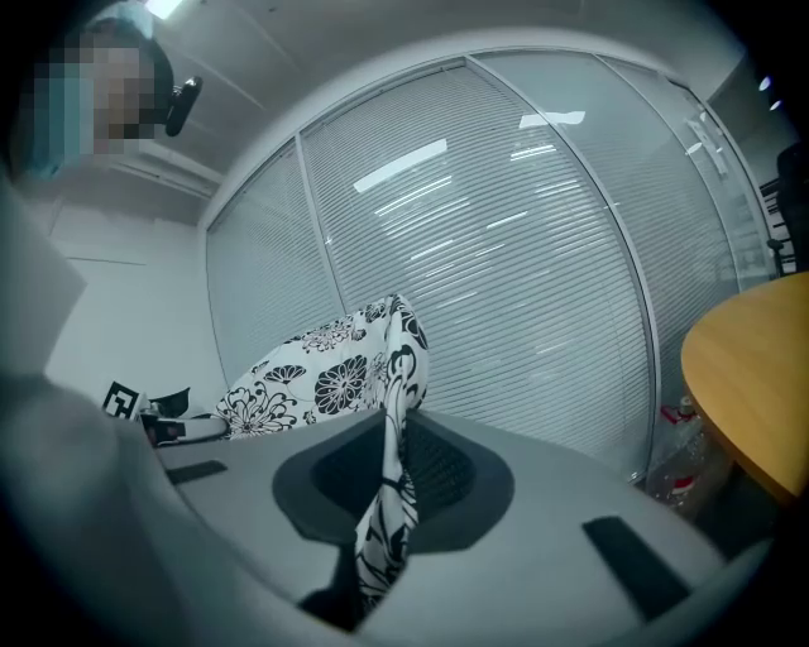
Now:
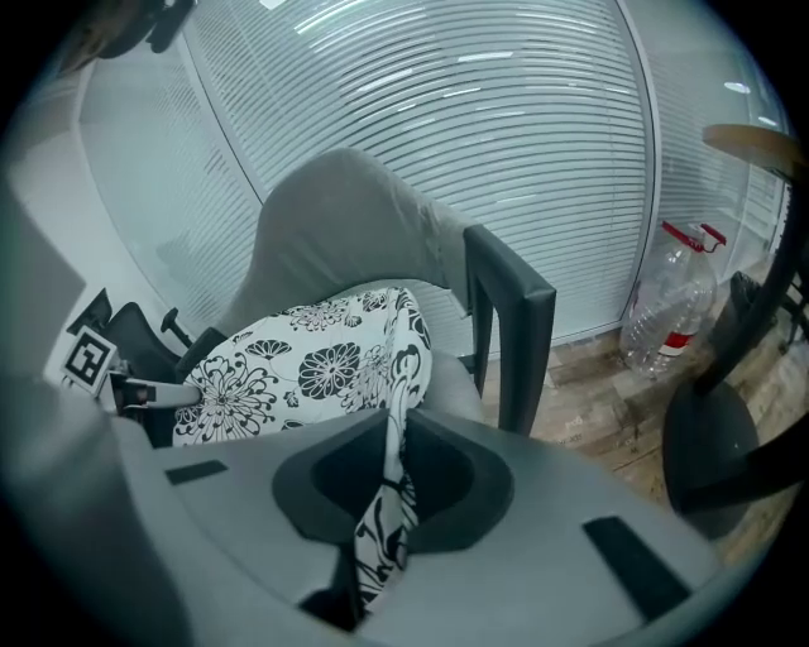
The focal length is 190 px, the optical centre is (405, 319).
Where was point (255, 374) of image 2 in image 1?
moved
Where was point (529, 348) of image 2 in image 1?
moved
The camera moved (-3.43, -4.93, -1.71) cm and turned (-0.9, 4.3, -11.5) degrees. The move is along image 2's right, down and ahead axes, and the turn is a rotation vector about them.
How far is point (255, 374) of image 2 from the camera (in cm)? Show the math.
Same point in image 1: it moved, so can't triangulate
Estimated depth ≈ 21.4 cm
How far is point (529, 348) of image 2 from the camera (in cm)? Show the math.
Same point in image 1: it moved, so can't triangulate
Estimated depth ≈ 7.4 cm
